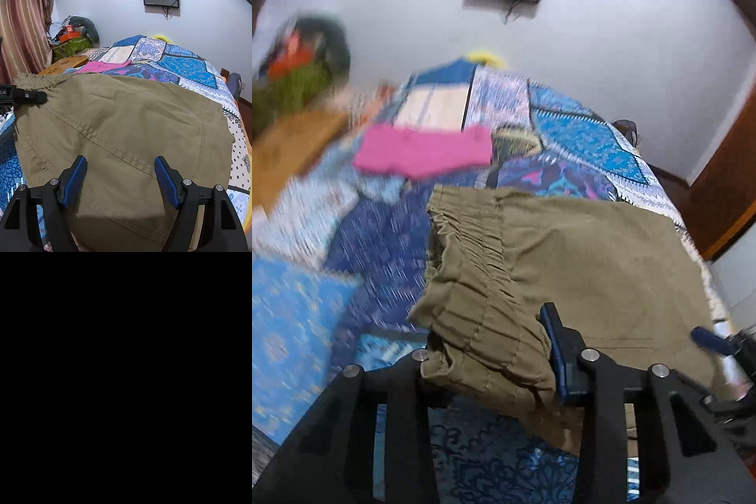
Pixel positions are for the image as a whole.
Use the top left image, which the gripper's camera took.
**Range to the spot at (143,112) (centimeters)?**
Depth: 15.3cm.

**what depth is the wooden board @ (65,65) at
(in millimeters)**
Roughly 698mm.

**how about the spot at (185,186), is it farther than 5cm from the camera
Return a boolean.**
True

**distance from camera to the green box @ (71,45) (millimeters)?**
It's 1172mm away.

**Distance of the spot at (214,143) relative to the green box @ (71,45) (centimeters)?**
I'd say 169.4cm.

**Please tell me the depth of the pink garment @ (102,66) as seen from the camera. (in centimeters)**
I'd estimate 52.5cm.

